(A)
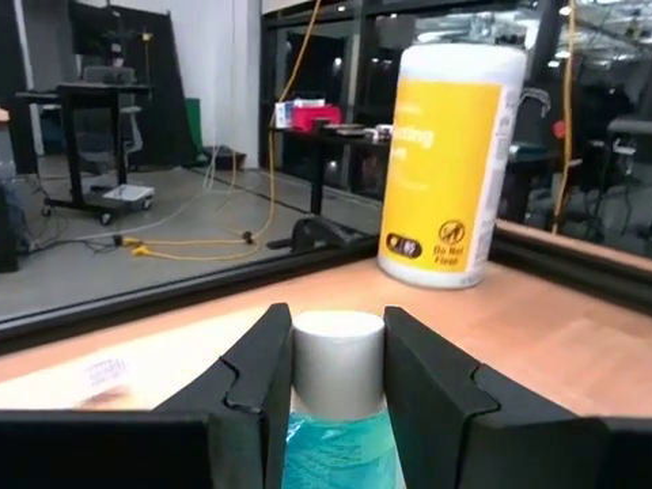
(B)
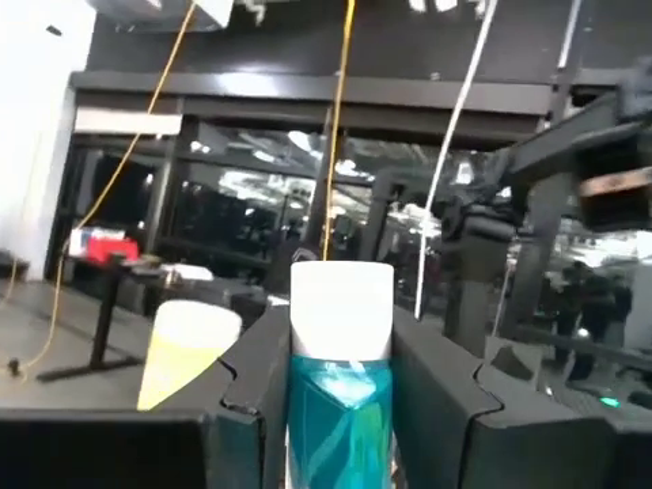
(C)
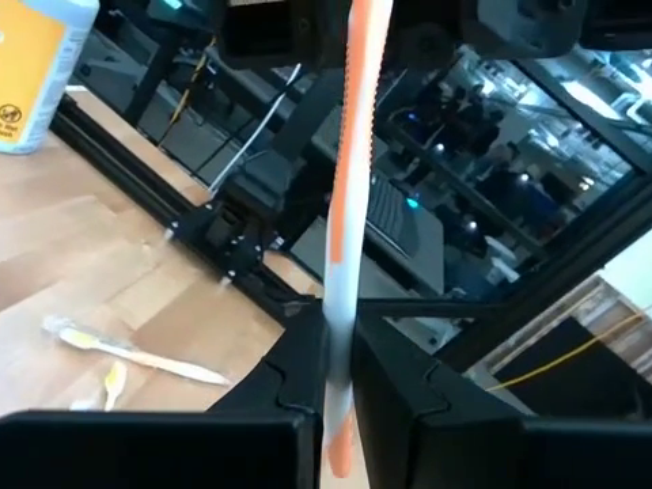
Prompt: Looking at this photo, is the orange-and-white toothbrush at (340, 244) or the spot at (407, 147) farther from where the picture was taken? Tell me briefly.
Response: That would be the spot at (407, 147).

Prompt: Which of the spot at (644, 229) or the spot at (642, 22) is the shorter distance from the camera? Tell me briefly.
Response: The spot at (642, 22) is in front.

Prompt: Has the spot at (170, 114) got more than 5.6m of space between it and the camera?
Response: no

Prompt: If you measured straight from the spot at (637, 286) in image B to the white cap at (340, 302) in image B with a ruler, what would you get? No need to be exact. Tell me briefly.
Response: Around 3.7m.

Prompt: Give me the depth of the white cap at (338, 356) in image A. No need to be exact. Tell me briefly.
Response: 0.1m or so.

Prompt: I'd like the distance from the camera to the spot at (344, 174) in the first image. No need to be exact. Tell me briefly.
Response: About 4.4m.

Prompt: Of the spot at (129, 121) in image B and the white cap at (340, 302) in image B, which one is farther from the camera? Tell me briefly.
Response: The spot at (129, 121) in image B is farther.

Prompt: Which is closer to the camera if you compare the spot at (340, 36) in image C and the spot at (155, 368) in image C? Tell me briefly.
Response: It looks like the spot at (340, 36) in image C is nearer.

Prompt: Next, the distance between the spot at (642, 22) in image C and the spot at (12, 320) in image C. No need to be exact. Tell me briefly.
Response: It comes to 0.5m.

